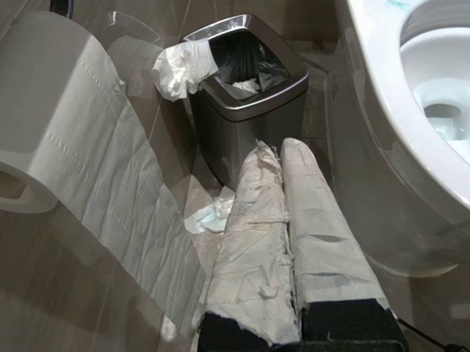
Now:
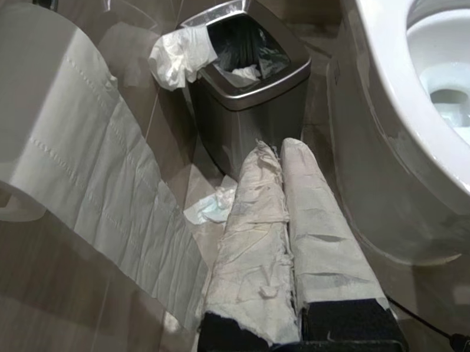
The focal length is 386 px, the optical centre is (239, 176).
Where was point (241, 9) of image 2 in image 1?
[242, 24]
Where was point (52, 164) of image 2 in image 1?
[64, 158]
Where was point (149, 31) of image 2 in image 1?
[152, 44]
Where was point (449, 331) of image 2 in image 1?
[444, 342]
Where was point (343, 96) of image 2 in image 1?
[340, 110]
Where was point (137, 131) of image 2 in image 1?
[142, 134]
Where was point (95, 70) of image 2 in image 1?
[106, 74]
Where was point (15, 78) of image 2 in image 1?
[33, 78]
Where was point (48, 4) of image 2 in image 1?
[64, 12]
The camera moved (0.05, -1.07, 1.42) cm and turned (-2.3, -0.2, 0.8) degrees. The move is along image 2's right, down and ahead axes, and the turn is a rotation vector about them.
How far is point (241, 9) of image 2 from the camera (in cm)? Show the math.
Match in image 1: (242, 24)
Lens distortion: small
Without the rotation = (242, 24) rotated by (2.3, 0.2, -0.8) degrees = (241, 6)
Disparity in y = 6 - 9 = -3 px, too small to triangulate
Depth by eye ≈ 71.2 cm
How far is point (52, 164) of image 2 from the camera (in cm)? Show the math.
Match in image 1: (64, 158)
Lens distortion: small
Without the rotation = (64, 158) rotated by (2.3, 0.2, -0.8) degrees = (65, 145)
Disparity in y = 145 - 164 = -19 px
Pixels from centre = 145 - 176 = -31 px
Depth = (focal length * move down - pixels from centre * move ahead) / disparity = (386 * (-1.07) - (-31) * 1.42) / (-19) = (-413.02 - (-44.02)) / (-19) = -369 / (-19) = 19.4 cm
